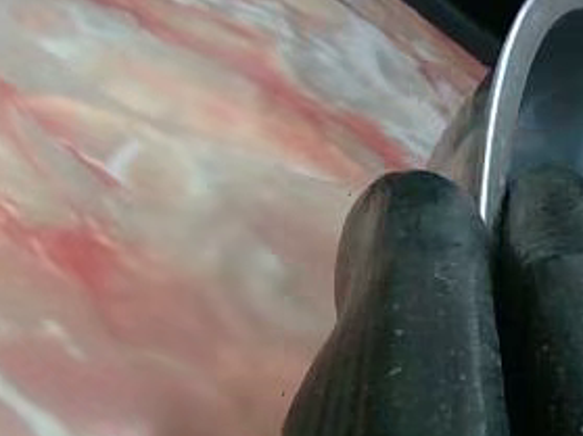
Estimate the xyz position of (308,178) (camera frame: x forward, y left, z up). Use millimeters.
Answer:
(443, -10, 21)

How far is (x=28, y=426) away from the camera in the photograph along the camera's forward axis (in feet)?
0.81

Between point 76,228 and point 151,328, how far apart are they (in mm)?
46

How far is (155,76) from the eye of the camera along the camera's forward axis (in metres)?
0.42

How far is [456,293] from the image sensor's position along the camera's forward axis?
0.07m

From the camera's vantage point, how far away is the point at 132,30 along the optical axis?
17.30 inches

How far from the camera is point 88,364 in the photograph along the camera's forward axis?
273mm

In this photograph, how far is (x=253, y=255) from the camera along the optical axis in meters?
0.37

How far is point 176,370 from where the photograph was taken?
293mm

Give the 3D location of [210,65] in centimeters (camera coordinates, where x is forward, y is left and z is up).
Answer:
(46.6, 4.3, 8.3)

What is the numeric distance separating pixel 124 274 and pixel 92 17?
0.17 m

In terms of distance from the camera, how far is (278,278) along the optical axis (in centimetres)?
36.5

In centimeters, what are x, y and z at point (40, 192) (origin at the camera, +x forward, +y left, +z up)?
(31.4, 8.7, 0.9)

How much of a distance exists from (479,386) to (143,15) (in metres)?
0.43

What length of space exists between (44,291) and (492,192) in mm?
214

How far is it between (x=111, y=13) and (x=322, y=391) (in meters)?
0.41

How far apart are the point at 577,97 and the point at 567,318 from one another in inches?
5.41

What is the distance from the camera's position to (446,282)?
6.7 cm
